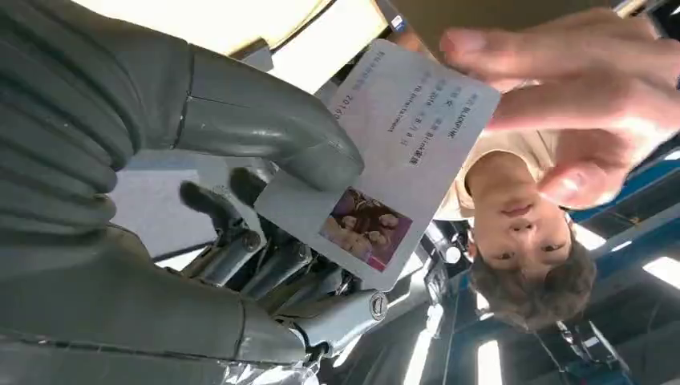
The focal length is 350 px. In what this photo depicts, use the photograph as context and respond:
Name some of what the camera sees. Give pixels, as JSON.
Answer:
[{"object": "card", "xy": [386, 160]}]

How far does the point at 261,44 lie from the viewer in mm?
405

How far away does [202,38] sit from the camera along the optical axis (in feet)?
1.17
